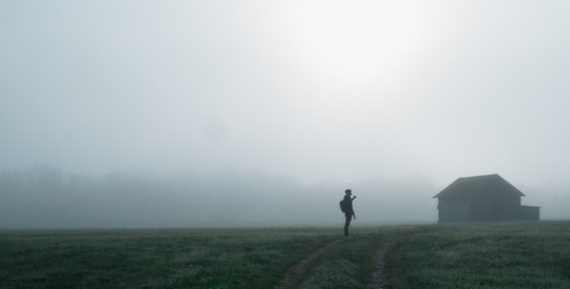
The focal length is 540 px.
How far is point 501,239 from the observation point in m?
37.1

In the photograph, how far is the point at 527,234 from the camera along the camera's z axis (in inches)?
1561

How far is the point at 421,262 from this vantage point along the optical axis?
29.1 metres

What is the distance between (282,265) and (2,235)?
123ft

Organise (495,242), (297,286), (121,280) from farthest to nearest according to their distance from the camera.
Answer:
(495,242) > (121,280) > (297,286)

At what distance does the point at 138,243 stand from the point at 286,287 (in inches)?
749

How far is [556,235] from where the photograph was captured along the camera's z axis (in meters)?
38.2

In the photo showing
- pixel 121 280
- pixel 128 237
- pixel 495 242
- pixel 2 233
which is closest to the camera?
pixel 121 280

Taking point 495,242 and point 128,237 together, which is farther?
point 128,237

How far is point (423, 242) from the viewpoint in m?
37.3

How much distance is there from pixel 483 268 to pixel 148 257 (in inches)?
777

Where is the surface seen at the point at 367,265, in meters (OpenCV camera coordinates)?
(4.48, 6.56, 28.62)

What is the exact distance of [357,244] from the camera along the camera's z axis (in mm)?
34971

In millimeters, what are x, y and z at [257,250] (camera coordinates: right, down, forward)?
(-1562, 6559, 33434)

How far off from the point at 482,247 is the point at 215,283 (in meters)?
18.2

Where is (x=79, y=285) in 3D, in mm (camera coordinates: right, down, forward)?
(-10121, 7084, 28241)

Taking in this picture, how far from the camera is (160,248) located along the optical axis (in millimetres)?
37407

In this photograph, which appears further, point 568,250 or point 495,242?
point 495,242

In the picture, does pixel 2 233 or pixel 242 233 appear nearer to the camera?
pixel 242 233

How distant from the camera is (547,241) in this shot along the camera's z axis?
113 feet

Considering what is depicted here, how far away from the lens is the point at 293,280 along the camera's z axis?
25.2 meters

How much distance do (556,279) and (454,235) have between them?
17.0m

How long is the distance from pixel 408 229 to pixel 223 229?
24.5 meters
